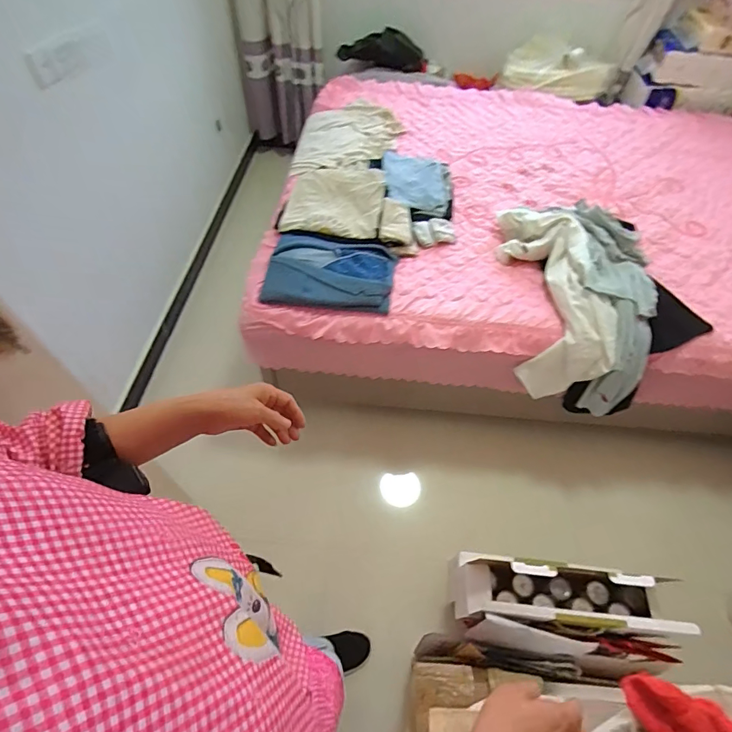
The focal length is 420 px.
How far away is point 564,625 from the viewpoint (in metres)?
0.960

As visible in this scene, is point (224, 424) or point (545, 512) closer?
point (224, 424)

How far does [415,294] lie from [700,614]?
4.469 ft

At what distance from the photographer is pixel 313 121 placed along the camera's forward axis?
1971 mm

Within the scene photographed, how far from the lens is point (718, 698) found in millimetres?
490

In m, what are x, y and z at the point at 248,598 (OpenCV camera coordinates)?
(-0.091, 0.180, 0.326)

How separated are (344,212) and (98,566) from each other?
1318mm

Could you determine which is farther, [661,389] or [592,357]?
[661,389]

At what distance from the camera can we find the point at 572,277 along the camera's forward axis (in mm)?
1230

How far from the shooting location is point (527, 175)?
1745 mm

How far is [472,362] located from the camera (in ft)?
4.202

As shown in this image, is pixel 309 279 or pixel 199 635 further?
pixel 309 279

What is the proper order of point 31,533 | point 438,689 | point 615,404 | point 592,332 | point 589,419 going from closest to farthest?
point 31,533 < point 438,689 < point 592,332 < point 615,404 < point 589,419

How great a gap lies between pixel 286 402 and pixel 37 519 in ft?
1.092

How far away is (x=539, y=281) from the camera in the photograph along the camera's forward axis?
134.2cm

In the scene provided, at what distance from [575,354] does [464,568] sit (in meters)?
0.668

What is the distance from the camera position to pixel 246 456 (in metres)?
1.697

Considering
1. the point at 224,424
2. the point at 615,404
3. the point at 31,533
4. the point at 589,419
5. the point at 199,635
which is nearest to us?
the point at 31,533

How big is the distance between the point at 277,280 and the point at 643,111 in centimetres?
220.6

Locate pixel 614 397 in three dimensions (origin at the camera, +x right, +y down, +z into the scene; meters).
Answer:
(0.764, 0.098, 1.297)

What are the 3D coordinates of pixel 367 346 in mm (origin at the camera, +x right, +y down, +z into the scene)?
(4, -57, 1240)

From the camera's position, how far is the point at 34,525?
0.221 m

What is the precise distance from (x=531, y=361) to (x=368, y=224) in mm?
668
